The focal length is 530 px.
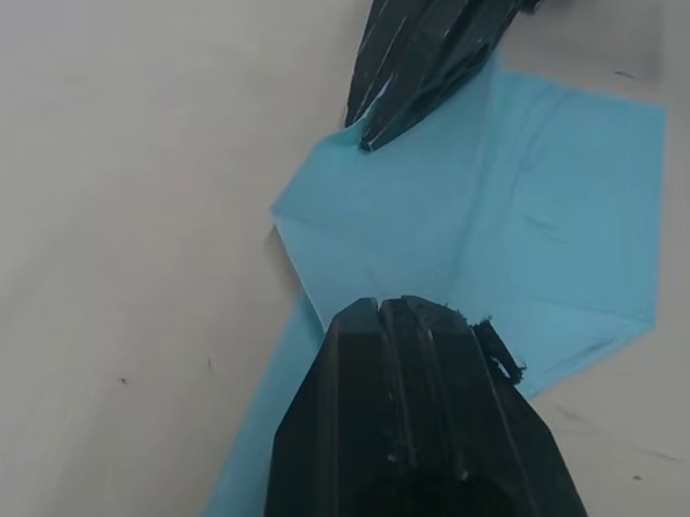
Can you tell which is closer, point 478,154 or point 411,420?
point 411,420

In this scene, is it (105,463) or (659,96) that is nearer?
(105,463)

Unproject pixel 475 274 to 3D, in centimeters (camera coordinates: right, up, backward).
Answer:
(2.9, -0.4, -11.6)

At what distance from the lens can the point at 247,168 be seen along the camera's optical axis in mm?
137

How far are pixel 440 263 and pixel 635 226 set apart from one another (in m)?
0.05

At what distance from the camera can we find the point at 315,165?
135mm

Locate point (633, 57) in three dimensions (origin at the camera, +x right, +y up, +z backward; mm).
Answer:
(87, 61, -159)

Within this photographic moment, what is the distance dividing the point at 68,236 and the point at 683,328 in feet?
0.47

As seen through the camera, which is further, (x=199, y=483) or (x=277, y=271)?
(x=277, y=271)

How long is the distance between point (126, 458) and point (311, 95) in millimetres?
103

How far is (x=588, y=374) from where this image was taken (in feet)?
0.35

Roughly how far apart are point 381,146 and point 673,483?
0.10 meters

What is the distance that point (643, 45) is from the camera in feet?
0.53

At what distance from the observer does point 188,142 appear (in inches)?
5.67

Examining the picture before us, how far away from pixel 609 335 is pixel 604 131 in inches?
2.38

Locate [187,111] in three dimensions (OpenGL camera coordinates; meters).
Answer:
(-0.045, 0.042, -0.151)

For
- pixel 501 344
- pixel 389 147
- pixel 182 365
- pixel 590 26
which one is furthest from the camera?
pixel 590 26

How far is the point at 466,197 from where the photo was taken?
0.13 meters

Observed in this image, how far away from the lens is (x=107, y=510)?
95 millimetres

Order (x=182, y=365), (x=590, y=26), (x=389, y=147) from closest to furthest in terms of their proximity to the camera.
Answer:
(x=182, y=365) → (x=389, y=147) → (x=590, y=26)

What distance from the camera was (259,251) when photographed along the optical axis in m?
0.12

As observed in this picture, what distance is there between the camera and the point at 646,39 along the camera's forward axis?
165 millimetres
